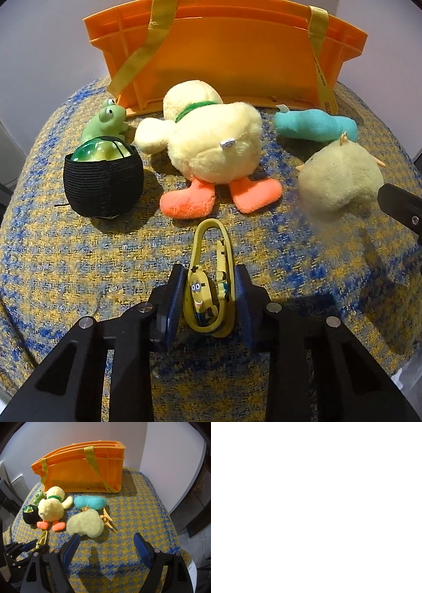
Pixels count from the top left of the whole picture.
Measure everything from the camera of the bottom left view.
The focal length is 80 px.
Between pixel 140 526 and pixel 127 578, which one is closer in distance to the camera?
pixel 127 578

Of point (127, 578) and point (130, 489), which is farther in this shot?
point (130, 489)

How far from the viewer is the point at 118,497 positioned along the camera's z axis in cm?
23.3

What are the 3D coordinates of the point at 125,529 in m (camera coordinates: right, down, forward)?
(0.042, 0.045, 0.172)

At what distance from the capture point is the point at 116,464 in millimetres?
170

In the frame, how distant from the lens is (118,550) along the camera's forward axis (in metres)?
0.145

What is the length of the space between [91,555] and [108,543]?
4.2 cm

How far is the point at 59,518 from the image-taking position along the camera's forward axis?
17.4 centimetres

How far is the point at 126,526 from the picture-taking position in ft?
0.581

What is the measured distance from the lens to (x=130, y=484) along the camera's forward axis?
274mm

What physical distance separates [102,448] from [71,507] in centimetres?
16.8

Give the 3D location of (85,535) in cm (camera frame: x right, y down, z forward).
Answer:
(-4.6, 5.5, 16.3)

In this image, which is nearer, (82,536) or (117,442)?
(82,536)

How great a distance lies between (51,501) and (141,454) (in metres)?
0.476

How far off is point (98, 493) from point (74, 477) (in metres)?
0.091

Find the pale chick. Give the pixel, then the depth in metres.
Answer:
(85, 522), 0.135 metres

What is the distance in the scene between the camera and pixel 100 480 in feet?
0.727

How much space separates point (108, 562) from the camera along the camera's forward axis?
0.129m

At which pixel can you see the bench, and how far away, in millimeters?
[131, 514], 197 millimeters
